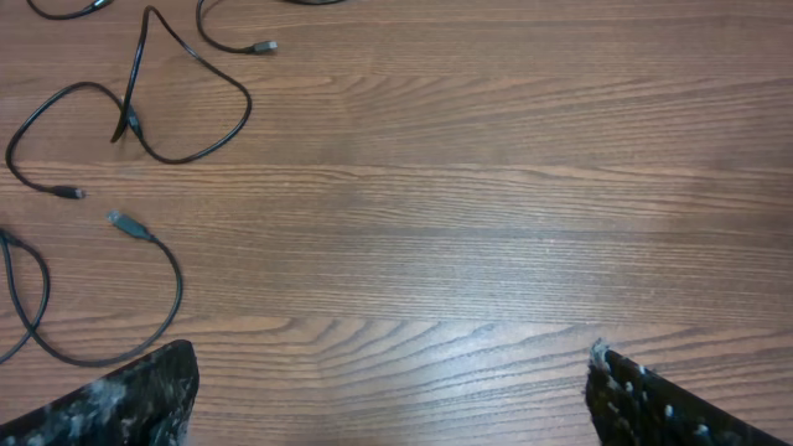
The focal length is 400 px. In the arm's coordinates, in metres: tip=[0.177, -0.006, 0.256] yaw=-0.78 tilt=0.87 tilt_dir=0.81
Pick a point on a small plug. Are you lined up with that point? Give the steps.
Small plug: at (122, 222)
Where the gripper would land if it went straight down: (401, 391)
Offset right in the image ≈ -0.281 m
Offset up in the image ≈ 0.153 m
Image right, in the arm's axes = (cos(yaw), sin(yaw)) = (cos(-0.78), sin(-0.78)) = (0.711, -0.703)
Image up, in the arm's axes = (-sin(yaw), cos(yaw)) = (0.703, 0.711)
Move = offset right × image right + offset up × image up = -0.281 × (0.711, -0.703) + 0.153 × (0.703, 0.711) = (-0.092, 0.306) m
Target = tip + move = (0.177, -0.006) + (-0.092, 0.306) = (0.085, 0.300) m
Length of the move = √((-0.092)² + 0.306²) = 0.320 m
Lined up (within 0.02 m)? 0.320 ≥ 0.02, so no
